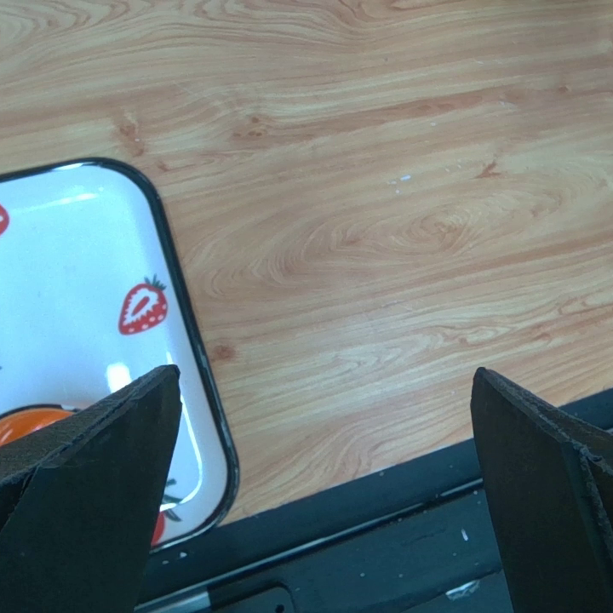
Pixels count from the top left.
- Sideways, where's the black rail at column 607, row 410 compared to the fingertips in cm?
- Right by 23.4 centimeters.
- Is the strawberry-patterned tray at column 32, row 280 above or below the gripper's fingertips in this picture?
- Above.
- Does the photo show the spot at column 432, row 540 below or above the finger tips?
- Below.
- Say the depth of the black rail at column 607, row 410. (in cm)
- 46.3 centimeters.
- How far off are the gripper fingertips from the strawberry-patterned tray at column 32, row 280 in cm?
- 29.9 centimeters.
